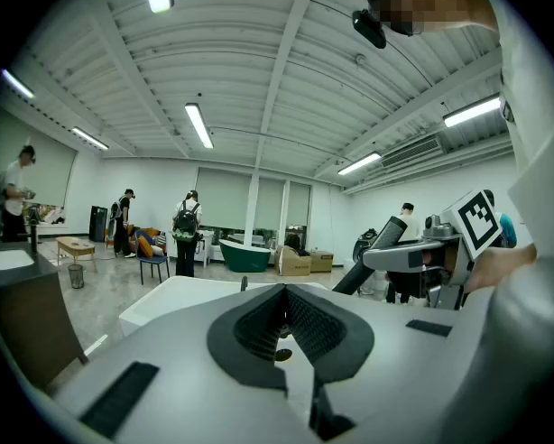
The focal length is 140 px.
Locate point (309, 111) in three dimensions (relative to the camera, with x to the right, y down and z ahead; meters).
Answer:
(0.461, -1.585, 1.589)

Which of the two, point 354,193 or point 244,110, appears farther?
point 354,193

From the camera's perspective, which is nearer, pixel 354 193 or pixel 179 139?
pixel 179 139

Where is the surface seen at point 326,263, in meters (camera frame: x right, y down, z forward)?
(1.262, 1.068, 3.314)

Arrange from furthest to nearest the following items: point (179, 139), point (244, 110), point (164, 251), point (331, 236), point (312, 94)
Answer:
1. point (331, 236)
2. point (164, 251)
3. point (179, 139)
4. point (244, 110)
5. point (312, 94)

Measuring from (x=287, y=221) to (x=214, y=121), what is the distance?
291.7cm

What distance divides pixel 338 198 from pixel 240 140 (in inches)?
128.64

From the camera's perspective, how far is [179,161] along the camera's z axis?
309.4 cm

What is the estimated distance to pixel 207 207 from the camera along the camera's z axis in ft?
11.15

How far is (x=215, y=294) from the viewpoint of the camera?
1.06m

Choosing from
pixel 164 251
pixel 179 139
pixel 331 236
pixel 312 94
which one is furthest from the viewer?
pixel 331 236

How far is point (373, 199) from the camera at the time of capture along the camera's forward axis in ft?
10.80

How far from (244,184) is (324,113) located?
2.64m

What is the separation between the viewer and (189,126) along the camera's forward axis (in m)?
2.01

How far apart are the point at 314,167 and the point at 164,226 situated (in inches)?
169.49

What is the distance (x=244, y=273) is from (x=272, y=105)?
3.06 m

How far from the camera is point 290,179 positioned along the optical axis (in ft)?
12.33

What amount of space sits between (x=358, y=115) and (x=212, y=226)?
385.5cm

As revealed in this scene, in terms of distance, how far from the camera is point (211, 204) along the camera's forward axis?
342.1 cm

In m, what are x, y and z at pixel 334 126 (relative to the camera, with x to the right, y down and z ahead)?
(0.912, -1.534, 1.810)

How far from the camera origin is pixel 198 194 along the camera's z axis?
3332 millimetres

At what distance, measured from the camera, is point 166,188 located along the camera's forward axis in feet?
9.93
